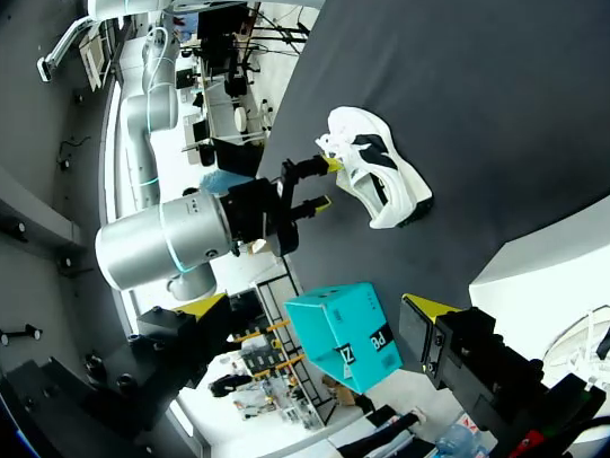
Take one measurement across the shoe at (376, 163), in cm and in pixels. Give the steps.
True size ≈ 12.5 cm
Edges: (341, 186), (396, 150)
Apparent size = √((396 − 341)² + (186 − 150)²) = 66 px
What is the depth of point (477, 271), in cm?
32.7
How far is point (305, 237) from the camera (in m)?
0.924
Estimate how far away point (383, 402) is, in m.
2.188
